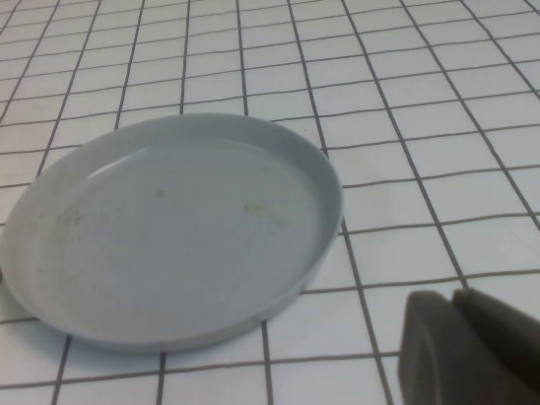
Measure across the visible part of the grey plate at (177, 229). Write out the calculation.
Physical span ≈ 19.7 cm
Edge pixels: (4, 276), (341, 191)
Apparent span = √((341 − 4)² + (276 − 191)²) = 348 px
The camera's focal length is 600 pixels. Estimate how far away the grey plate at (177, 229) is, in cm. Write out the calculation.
Depth = focal length × physical span / apparent span = 600 × 19.7 / 348 = 34.0 cm
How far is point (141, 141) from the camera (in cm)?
43.2
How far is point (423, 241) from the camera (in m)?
0.341
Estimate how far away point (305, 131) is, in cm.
44.3
